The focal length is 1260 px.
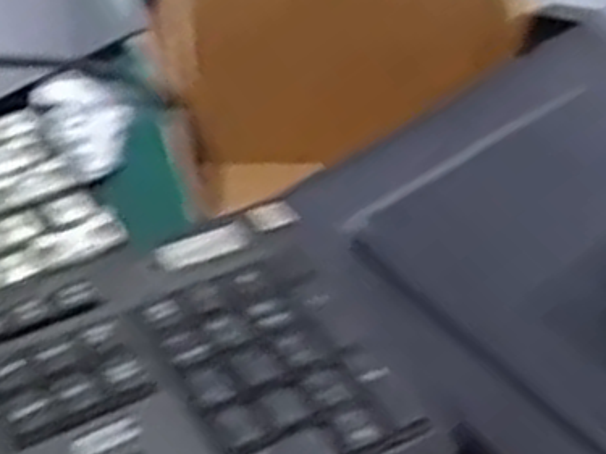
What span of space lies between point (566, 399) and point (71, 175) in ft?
0.899

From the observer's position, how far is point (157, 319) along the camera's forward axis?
48.0cm

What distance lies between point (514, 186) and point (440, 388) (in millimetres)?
158

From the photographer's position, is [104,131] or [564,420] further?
[564,420]

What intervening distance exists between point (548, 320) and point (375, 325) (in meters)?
0.108

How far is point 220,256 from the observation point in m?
0.502

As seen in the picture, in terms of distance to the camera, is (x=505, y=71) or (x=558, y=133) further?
(x=505, y=71)

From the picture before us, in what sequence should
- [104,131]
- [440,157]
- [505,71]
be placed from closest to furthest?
[104,131]
[440,157]
[505,71]

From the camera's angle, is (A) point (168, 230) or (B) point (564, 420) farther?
(B) point (564, 420)

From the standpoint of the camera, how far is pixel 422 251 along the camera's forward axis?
0.715m

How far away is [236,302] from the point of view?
491 millimetres

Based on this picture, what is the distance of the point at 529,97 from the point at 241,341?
386mm

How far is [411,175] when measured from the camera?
0.744 metres

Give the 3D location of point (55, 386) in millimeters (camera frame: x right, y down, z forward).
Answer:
(-88, 57, 450)

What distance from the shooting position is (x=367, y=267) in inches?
25.93

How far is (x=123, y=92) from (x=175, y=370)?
17.1cm

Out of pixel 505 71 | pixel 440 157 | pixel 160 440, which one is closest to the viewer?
pixel 160 440

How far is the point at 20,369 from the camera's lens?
45.2 centimetres

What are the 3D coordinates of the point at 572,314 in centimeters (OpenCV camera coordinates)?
(14.3, 4.6, 68.9)

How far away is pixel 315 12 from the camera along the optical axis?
1.386m

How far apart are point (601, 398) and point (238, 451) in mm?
262

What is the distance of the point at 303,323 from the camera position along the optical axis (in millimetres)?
485

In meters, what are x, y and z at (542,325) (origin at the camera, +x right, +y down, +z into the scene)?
(0.126, 0.052, 0.683)
